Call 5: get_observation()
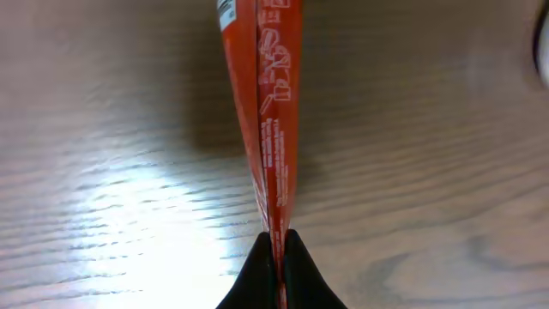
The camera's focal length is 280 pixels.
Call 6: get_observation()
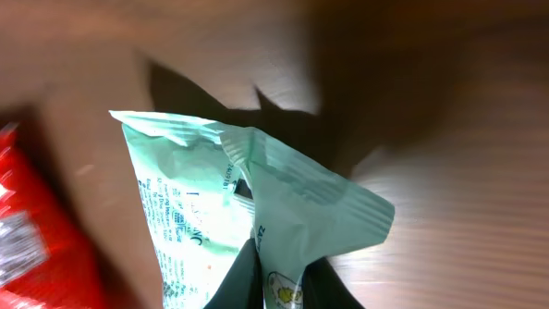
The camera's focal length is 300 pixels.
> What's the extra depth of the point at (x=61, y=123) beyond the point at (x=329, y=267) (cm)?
Around 4.4 cm deeper.
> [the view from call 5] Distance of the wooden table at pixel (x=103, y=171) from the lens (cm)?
About 12.2 cm.
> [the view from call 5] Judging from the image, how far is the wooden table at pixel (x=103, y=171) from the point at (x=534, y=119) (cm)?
I get 23.9 cm.
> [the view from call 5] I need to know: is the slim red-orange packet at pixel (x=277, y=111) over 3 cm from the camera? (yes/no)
yes
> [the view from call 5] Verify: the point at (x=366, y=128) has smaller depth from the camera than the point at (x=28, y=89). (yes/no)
no
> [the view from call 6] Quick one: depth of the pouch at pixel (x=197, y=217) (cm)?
That's 9.4 cm.
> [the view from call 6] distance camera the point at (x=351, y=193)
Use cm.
Looks like 7.7 cm.
